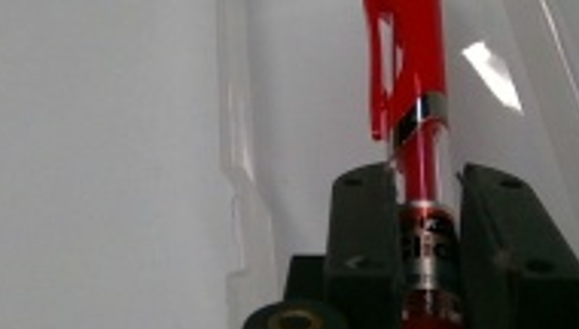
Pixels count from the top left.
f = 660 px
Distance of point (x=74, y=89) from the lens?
177 millimeters.
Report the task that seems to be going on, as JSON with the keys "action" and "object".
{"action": "grasping", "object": "red pen"}
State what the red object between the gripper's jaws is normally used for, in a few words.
Writing or drawing
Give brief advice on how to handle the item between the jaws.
Grip the barrel gently but firmly
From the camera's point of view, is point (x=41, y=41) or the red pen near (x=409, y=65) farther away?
Point (x=41, y=41).
